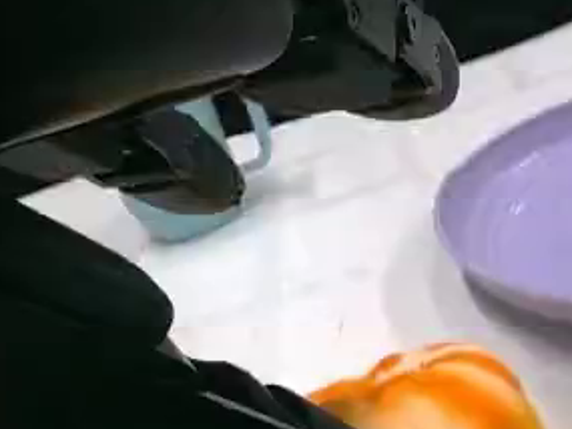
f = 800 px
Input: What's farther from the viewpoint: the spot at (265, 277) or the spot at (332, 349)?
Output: spot at (265, 277)
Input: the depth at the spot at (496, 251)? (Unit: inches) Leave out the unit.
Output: 13.4
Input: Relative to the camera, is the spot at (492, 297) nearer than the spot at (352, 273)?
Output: yes
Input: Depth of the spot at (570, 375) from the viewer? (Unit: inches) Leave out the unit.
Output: 10.4
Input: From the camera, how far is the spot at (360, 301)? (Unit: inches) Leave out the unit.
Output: 13.7
